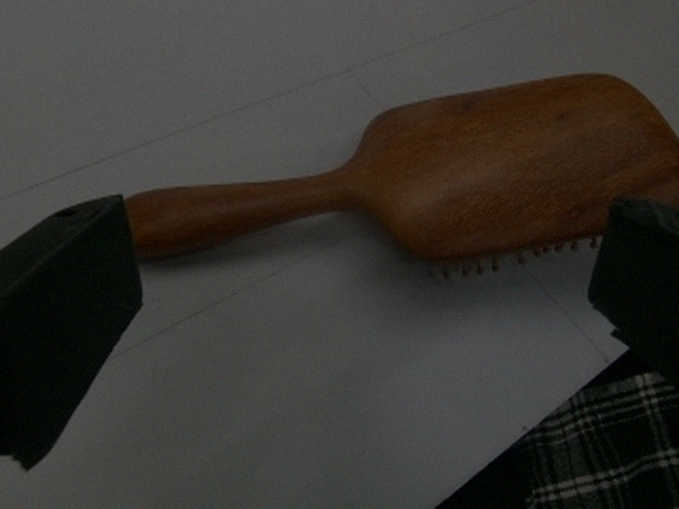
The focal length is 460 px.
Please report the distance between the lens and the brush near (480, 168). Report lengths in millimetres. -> 183 millimeters
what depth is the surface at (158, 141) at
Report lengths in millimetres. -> 226 millimeters
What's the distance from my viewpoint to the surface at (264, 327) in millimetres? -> 186 millimeters
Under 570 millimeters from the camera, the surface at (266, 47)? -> yep
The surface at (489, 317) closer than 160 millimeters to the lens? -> nope
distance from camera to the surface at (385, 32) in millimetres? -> 285 millimeters
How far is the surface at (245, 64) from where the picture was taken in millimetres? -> 258 millimeters
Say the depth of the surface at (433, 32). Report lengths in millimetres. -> 289 millimeters
